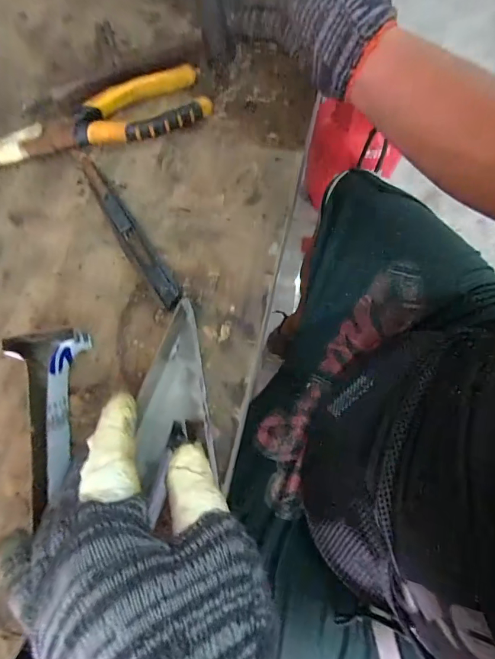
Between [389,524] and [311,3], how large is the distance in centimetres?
36.8

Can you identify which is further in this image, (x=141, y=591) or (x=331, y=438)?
(x=331, y=438)

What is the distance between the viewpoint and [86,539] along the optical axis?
0.506ft

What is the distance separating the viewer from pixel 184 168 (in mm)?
308

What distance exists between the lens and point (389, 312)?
0.43 metres

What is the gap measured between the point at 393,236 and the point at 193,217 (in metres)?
0.30

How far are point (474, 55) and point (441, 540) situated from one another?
1.83m

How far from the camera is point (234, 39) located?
34.6 cm

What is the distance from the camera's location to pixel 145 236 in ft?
0.94

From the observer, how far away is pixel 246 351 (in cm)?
26.2

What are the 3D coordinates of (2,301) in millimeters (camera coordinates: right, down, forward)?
(-176, -20, 275)

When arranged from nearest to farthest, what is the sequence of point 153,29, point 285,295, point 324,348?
point 153,29 → point 324,348 → point 285,295

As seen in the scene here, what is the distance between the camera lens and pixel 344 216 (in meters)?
0.52

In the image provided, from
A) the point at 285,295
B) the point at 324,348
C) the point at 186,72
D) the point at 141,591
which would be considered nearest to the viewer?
the point at 141,591

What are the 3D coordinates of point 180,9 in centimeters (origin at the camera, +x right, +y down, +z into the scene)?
(-6.2, -30.1, 36.0)

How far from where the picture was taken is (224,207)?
0.971 ft

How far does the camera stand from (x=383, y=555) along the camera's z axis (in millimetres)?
287

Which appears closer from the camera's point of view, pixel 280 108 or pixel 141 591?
pixel 141 591

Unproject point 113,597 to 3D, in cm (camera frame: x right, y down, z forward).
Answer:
(-4.9, 9.7, 13.9)

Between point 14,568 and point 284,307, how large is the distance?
893mm

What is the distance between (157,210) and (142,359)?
0.12 m

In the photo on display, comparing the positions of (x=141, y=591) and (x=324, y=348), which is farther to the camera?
(x=324, y=348)

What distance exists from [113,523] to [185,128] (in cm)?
29.1
